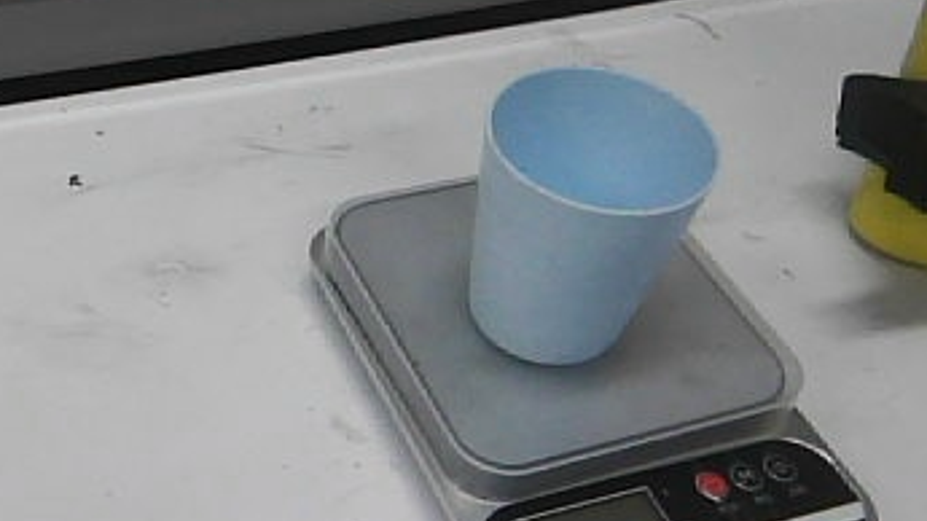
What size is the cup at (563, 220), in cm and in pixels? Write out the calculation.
Actual span ≈ 10.1 cm
Edges: (500, 347), (635, 78)
Span in pixels = √((635 - 500)² + (347 - 78)²) = 301 px
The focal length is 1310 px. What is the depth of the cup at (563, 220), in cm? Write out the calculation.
Depth = focal length × actual span / span in pixels = 1310 × 10.1 / 301 = 44.0 cm
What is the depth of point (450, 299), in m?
0.490
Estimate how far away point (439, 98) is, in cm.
64.0
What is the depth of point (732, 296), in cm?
50.6
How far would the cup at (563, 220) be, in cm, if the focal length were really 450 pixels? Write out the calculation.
Depth = focal length × actual span / span in pixels = 450 × 10.1 / 301 = 15.1 cm
